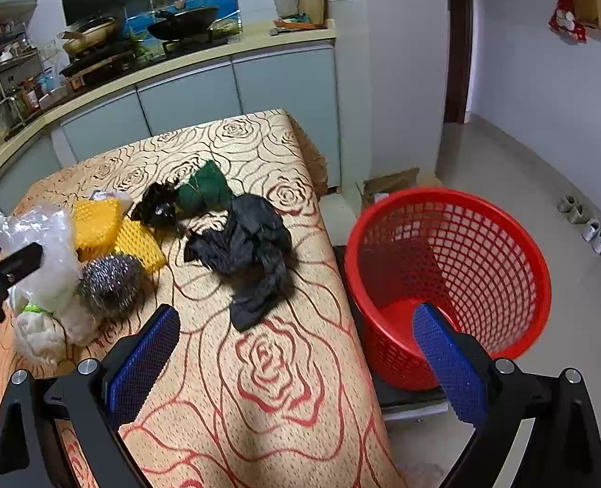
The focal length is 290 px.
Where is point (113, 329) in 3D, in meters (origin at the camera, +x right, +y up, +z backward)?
(-0.161, -0.077, -0.203)

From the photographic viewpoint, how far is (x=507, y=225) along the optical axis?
0.255m

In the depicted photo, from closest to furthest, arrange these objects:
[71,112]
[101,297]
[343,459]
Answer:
[343,459] < [101,297] < [71,112]

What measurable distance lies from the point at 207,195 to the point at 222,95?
817 mm

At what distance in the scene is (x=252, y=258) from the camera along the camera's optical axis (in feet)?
0.659

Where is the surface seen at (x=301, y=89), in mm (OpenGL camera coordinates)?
(5, 583, -977)

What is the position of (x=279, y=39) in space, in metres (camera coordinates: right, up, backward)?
(-0.070, 0.718, -0.823)

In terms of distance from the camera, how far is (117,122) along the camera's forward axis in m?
0.846

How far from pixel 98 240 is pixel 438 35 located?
103.7cm

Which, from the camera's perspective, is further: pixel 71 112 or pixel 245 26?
pixel 245 26

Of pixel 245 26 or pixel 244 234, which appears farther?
pixel 245 26

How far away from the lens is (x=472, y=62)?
1577 millimetres

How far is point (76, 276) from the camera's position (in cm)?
16.3

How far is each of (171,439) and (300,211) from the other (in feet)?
0.760

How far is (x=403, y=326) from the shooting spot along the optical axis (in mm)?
371

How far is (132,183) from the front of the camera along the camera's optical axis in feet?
1.221

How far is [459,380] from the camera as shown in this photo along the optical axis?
7.1 cm

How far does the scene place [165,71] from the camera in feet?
2.580

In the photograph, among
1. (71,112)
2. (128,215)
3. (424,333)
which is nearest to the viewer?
(424,333)

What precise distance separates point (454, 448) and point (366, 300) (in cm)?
76.8

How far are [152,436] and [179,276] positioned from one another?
0.142 meters

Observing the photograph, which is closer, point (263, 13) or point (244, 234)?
point (244, 234)

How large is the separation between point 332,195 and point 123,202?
3.886ft
